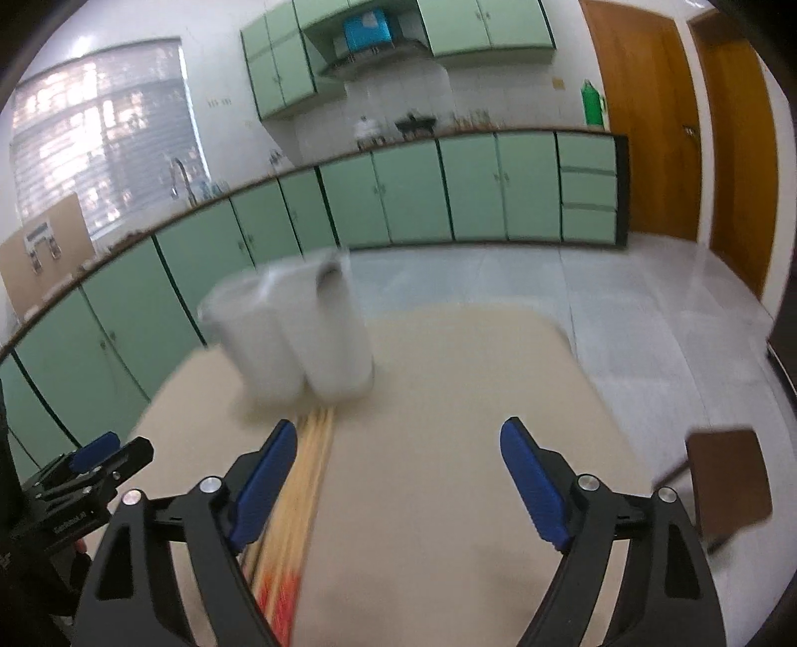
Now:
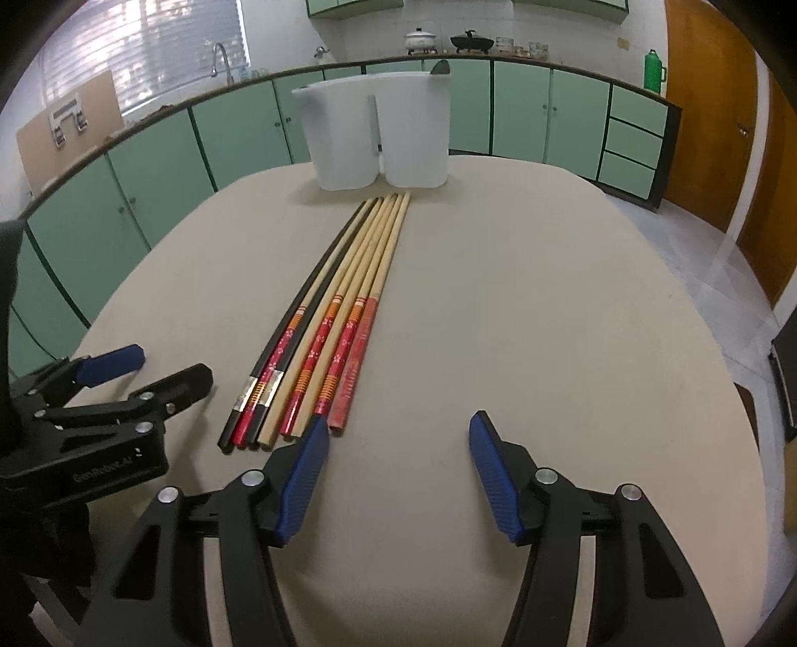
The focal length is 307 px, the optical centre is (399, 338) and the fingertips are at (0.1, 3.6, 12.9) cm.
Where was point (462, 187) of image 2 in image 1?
[391, 381]
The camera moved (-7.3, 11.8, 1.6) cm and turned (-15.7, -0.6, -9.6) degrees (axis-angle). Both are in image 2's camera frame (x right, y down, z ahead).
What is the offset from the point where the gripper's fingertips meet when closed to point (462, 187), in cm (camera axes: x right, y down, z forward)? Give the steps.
Same point in image 1: (391, 381)
Lens distortion: too large to triangulate
Estimated depth ≈ 28.6 cm
Right of the camera ≈ 6.5 cm
Down from the camera ≈ -15.7 cm
Offset = (right, down, depth) − fingertips = (6.5, -15.7, 28.6) − (0.1, 3.6, 12.9) = (6.4, -19.3, 15.7) cm
Between the fingers? no
